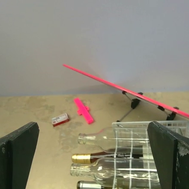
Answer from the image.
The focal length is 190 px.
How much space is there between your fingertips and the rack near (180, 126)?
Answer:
0.403 metres
